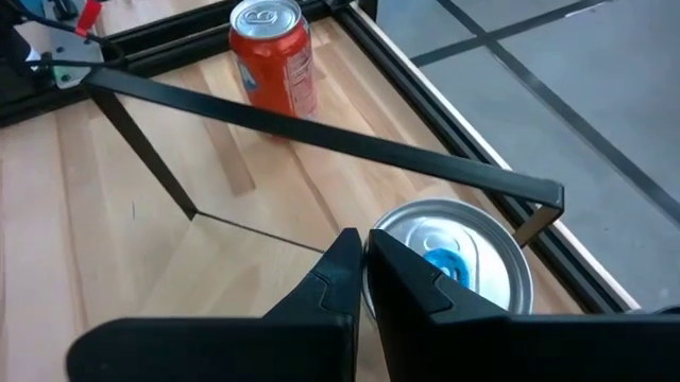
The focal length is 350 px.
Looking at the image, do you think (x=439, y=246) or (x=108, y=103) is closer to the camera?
(x=439, y=246)

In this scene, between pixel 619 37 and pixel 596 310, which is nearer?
pixel 596 310

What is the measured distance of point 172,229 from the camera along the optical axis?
310 mm

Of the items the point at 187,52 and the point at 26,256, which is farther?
the point at 187,52

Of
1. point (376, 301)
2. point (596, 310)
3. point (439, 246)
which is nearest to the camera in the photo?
point (376, 301)

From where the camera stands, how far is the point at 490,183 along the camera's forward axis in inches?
4.79

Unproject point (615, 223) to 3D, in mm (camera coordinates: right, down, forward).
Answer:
(980, 117, 1207)

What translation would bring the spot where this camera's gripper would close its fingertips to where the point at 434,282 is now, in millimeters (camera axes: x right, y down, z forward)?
(9, 0, -38)

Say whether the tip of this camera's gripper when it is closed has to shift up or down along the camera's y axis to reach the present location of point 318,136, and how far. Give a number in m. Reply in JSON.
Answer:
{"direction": "up", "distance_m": 0.039}

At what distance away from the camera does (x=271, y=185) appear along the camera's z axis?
1.089 ft

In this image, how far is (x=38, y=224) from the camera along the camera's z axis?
315mm

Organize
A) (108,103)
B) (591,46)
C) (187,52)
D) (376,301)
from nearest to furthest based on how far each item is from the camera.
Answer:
(376,301)
(108,103)
(187,52)
(591,46)

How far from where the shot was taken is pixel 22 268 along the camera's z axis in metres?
0.29

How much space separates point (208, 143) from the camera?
0.36 metres

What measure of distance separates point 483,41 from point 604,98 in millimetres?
592

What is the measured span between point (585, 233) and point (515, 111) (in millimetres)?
575

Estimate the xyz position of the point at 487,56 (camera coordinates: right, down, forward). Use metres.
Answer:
(0.726, -0.643, 1.666)

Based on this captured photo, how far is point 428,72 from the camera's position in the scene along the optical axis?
1.62 meters

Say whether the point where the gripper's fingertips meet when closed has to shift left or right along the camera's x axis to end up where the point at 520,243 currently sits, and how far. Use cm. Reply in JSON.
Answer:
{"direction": "right", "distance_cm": 6.7}

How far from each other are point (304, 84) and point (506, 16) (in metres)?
1.96

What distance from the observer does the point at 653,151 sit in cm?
135.9

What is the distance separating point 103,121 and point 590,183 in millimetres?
1517

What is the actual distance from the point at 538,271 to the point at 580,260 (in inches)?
1.23

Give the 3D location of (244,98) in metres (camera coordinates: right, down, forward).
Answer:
(-0.103, -0.103, 0.391)

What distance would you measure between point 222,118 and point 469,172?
3.80 inches

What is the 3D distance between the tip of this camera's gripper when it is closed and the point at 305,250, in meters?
0.15

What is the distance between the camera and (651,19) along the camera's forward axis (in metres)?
1.76
